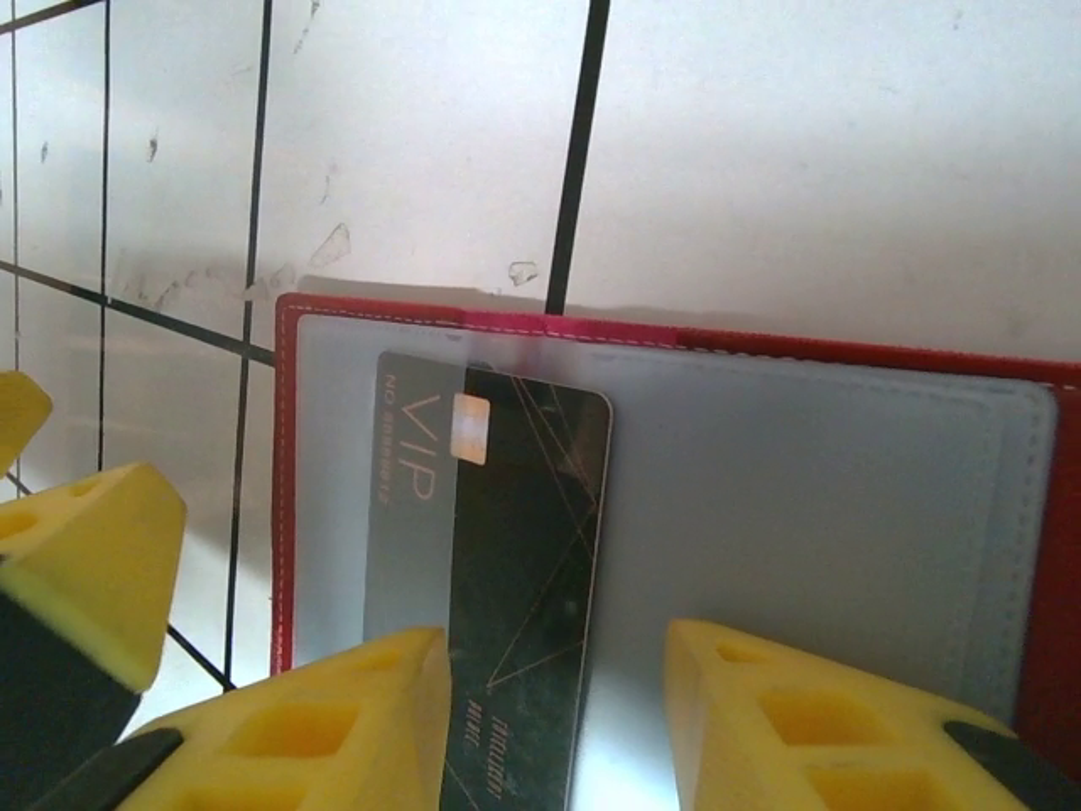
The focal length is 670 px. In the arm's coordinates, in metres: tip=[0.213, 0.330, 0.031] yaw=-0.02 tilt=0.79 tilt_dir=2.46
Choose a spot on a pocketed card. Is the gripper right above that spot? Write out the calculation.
Pocketed card: pixel (490, 460)
Where the gripper would land: (611, 631)
Error right in the picture ≈ -0.023 m
Error up in the picture ≈ 0.027 m
Picture right, in the arm's axes = (cos(yaw), sin(yaw)) = (cos(-0.02), sin(-0.02)) = (1.000, -0.020)
Picture up, in the arm's axes = (-sin(yaw), cos(yaw)) = (0.020, 1.000)
Move = error right × picture right + error up × picture up = -0.023 × (1.000, -0.020) + 0.027 × (0.020, 1.000) = (-0.022, 0.027) m
Target = tip + move = (0.213, 0.330) + (-0.022, 0.027) = (0.191, 0.357) m
Length of the move = √((-0.022)² + 0.027²) = 0.035 m
Lined up (within 0.02 m)? 0.035 ≥ 0.02, so no
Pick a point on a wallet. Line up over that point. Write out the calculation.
Wallet: pixel (857, 506)
Where the gripper would land: (611, 631)
Error right in the picture ≈ 0.036 m
Error up in the picture ≈ 0.023 m
Picture right, in the arm's axes = (cos(yaw), sin(yaw)) = (cos(-0.02), sin(-0.02)) = (1.000, -0.020)
Picture up, in the arm's axes = (-sin(yaw), cos(yaw)) = (0.020, 1.000)
Move = error right × picture right + error up × picture up = 0.036 × (1.000, -0.020) + 0.023 × (0.020, 1.000) = (0.036, 0.022) m
Target = tip + move = (0.213, 0.330) + (0.036, 0.022) = (0.249, 0.352) m
Length of the move = √(0.036² + 0.022²) = 0.042 m
Lined up before the move (within 0.02 m)? 0.042 ≥ 0.02, so no
